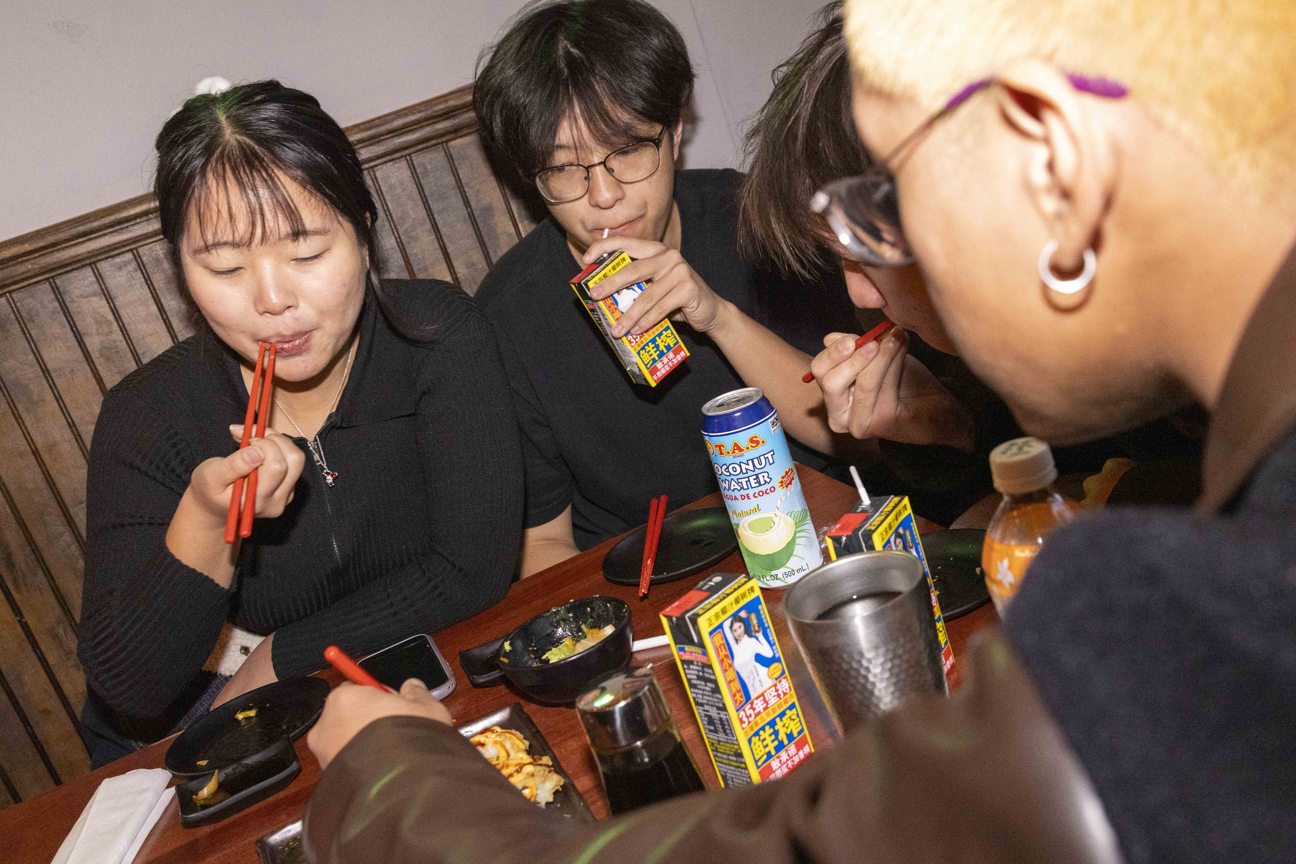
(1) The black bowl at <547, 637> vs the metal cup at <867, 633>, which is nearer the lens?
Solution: the metal cup
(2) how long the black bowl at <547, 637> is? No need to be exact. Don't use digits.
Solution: fourteen centimetres
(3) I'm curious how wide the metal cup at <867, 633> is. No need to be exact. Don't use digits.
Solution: eight centimetres
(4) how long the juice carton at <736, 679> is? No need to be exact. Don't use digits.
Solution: thirteen centimetres
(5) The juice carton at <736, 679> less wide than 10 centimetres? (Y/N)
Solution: Y
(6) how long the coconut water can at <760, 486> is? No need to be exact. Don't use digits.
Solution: sixteen centimetres
